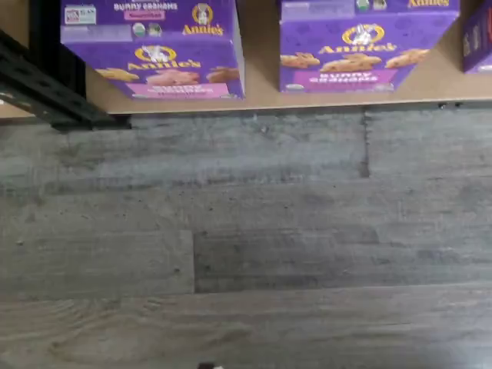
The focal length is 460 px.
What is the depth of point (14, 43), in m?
0.427
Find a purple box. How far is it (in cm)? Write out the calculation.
Pixel: (342, 45)
Endpoints: (280, 46), (433, 46)
Size in pixels = 433 - 280 = 153 px
Actual size: about 13.7 cm
Distance = focal length * actual size / size in pixels = 460 * 13.7 / 153 = 41.2 cm
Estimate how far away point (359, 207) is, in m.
0.615
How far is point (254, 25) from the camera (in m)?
0.570
